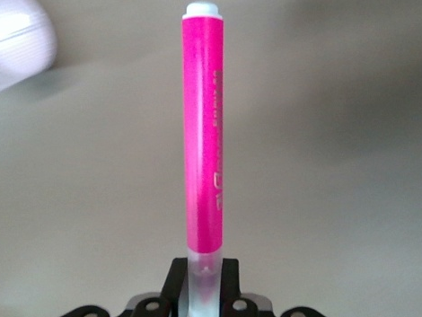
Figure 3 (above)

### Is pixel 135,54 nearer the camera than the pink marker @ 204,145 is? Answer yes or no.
no

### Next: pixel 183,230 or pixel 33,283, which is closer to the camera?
pixel 183,230

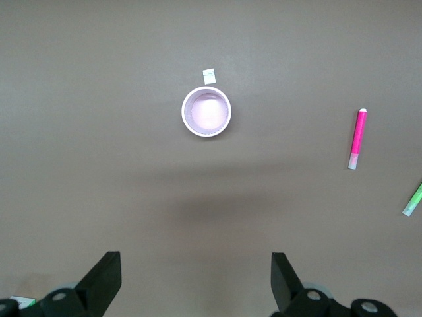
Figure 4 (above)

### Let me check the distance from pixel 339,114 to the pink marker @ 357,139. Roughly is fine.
0.07 metres

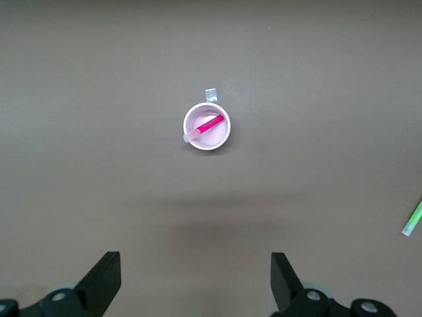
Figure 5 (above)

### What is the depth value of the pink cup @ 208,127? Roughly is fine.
0.52 metres

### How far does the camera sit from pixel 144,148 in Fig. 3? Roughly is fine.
0.34 metres

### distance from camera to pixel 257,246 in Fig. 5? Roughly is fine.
0.61 metres

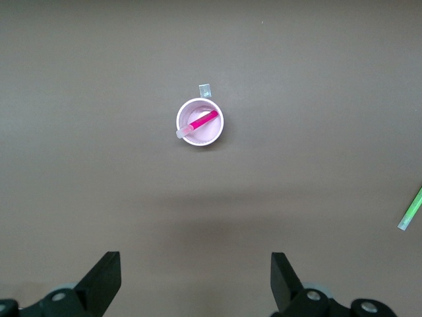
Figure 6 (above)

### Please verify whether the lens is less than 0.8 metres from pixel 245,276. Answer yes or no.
yes

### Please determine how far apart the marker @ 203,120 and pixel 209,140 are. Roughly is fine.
0.05 metres

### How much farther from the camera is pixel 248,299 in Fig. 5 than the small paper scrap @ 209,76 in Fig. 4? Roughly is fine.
0.09 metres

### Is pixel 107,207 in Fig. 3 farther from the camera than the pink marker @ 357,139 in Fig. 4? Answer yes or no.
no

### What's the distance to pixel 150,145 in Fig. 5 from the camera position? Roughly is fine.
0.59 metres

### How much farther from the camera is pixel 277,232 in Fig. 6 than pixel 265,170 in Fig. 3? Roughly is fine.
0.29 metres

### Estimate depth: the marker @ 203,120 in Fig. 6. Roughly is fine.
0.52 metres

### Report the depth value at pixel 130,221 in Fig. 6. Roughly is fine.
0.61 metres

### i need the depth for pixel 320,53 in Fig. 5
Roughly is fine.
0.54 metres

